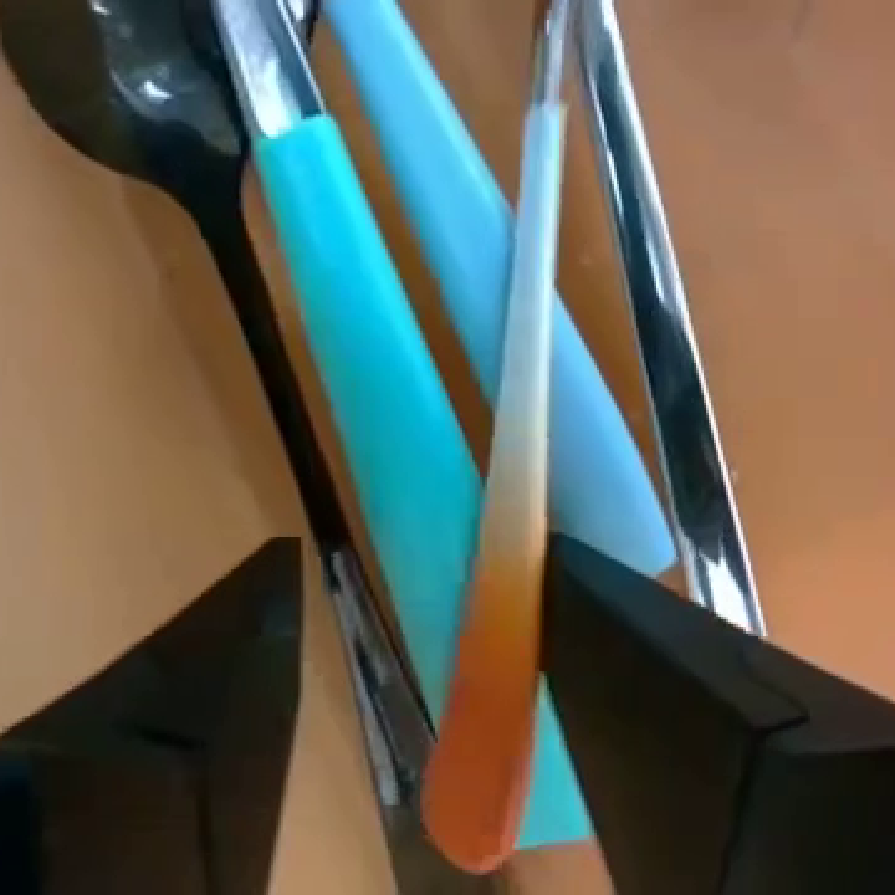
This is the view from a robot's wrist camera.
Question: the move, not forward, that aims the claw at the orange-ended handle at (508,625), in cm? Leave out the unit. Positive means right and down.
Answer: (0.8, 0.0)

